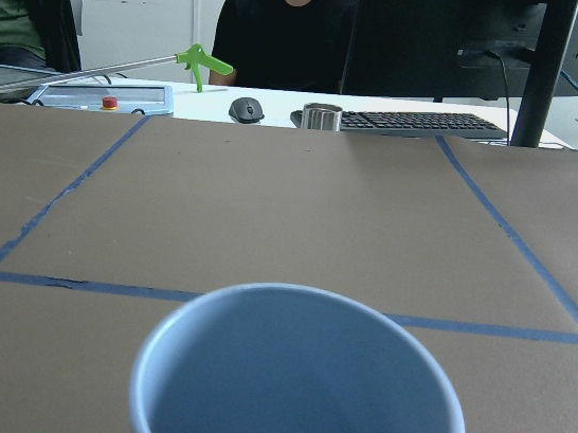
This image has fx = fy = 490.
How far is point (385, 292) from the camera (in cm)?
33.9
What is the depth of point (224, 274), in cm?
34.6
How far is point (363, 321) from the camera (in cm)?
14.5
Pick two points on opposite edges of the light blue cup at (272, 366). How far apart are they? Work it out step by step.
True size ≈ 7.7 cm
Edges: (134, 366), (439, 366)
Apparent size = 439 - 134 = 305 px
